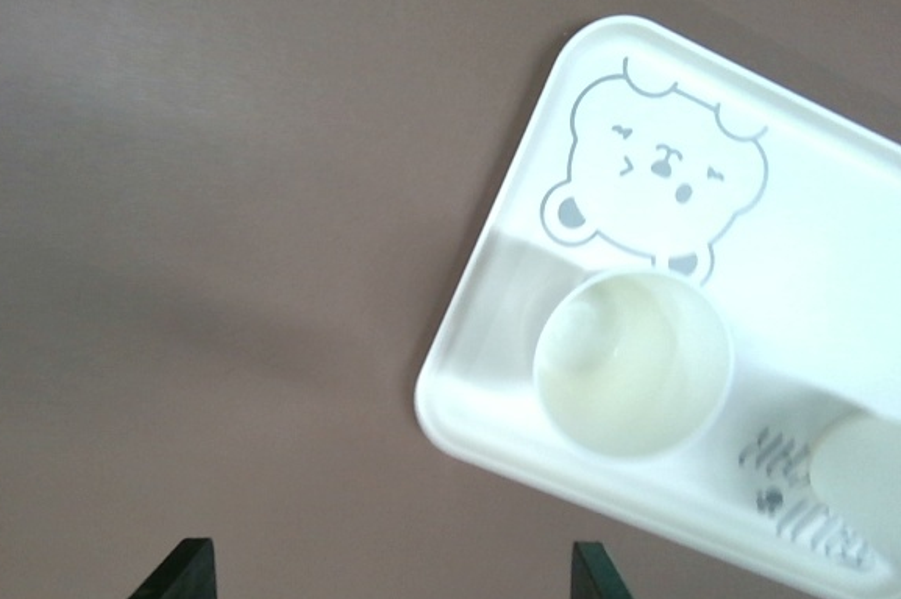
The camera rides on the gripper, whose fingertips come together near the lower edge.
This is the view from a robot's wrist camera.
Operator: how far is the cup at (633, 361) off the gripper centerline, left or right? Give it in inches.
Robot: right 4 in
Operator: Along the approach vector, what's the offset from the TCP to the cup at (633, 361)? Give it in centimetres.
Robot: roughly 15 cm
